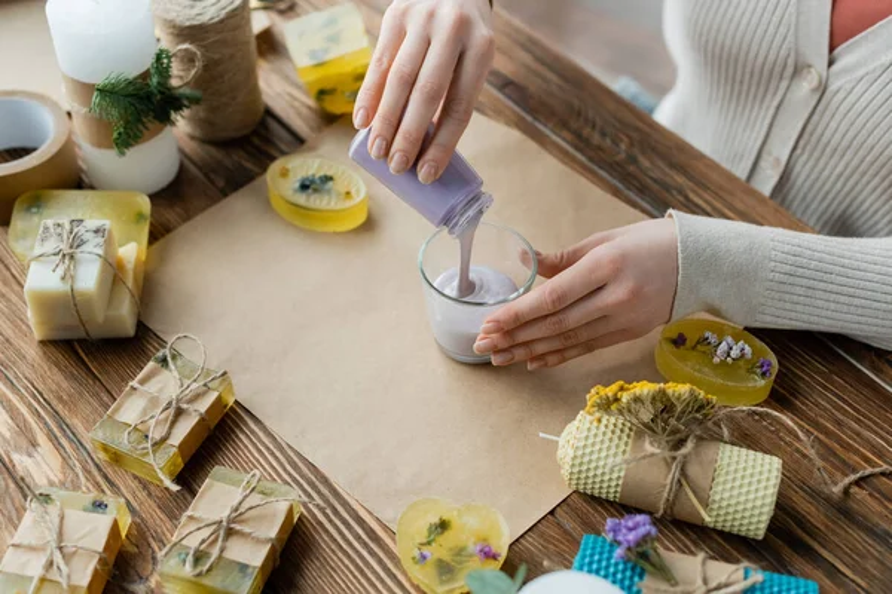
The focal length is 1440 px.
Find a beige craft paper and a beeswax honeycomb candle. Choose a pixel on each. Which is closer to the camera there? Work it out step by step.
Beige craft paper: at (379, 339), depth ≈ 91.1 cm
Beeswax honeycomb candle: at (724, 480), depth ≈ 79.9 cm
Comparison: 79.9 < 91.1
Closer: beeswax honeycomb candle
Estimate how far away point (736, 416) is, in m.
0.863
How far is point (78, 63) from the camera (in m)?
0.898
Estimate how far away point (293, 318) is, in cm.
92.0
